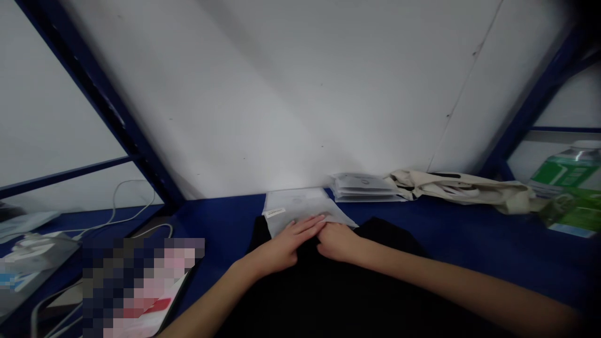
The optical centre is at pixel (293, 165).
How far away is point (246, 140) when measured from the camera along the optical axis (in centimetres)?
42.4

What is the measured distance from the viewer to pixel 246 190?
0.509 meters

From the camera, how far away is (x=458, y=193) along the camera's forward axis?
0.413m

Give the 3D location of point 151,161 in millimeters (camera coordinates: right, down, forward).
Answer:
(-406, -15, 414)

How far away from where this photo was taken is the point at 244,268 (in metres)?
0.215

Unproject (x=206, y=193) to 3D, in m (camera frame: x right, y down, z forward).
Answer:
(-0.300, 0.130, 0.503)

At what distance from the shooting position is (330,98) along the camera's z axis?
1.276 feet

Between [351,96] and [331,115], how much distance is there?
8.0 centimetres

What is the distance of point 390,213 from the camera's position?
1.310 feet

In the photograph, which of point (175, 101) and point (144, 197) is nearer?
point (175, 101)

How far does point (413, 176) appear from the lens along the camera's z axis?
44.2 centimetres

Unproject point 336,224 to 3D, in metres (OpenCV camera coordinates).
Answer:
(0.085, 0.151, 0.280)

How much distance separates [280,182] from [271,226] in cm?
20.9

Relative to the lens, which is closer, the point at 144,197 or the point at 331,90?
the point at 331,90

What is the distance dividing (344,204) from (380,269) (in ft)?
0.704

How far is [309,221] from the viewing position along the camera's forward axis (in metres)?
0.286

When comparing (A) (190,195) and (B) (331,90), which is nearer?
(B) (331,90)

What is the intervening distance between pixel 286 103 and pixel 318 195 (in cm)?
36.8

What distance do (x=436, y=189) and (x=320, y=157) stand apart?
34.1 cm

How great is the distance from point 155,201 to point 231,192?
0.233 meters

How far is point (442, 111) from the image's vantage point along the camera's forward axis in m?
0.444
